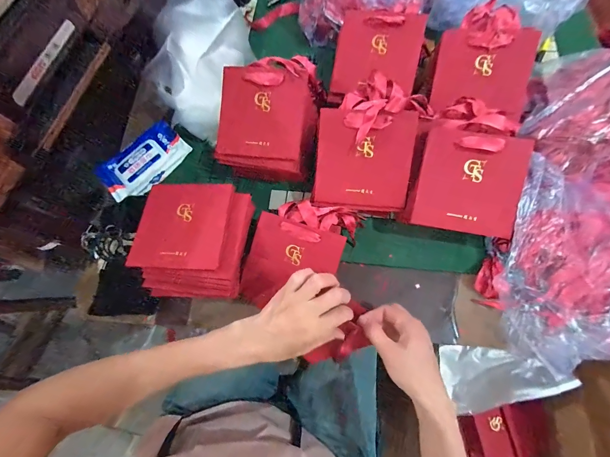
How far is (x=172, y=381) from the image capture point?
310mm

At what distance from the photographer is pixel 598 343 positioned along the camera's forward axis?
0.34m

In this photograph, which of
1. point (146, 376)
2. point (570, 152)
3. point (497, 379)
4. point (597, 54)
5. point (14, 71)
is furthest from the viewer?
point (497, 379)

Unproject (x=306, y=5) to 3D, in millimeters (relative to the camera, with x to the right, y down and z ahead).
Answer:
(3, -456, 576)

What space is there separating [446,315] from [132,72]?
72.7 cm

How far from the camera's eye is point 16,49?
35.1 centimetres

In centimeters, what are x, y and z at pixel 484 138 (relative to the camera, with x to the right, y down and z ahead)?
(25.0, -12.5, 39.1)

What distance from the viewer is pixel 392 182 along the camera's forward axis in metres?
0.43

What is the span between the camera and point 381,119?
0.40 meters

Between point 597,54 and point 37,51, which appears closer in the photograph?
point 37,51

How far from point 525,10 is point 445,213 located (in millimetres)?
388

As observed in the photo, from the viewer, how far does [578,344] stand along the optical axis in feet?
1.15

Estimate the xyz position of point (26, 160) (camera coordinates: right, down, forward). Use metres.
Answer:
(-0.411, -0.101, 0.417)

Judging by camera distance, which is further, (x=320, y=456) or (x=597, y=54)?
(x=597, y=54)

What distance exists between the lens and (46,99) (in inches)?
15.59

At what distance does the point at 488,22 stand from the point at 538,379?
0.65 metres

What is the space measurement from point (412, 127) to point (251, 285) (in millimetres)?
335

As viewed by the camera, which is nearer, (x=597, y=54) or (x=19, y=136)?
(x=19, y=136)

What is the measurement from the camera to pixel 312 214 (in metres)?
0.43

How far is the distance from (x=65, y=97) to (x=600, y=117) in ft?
2.50

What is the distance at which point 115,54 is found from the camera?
507 millimetres

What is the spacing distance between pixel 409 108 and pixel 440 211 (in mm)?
153

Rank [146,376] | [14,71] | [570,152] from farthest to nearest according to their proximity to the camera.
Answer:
[570,152]
[14,71]
[146,376]
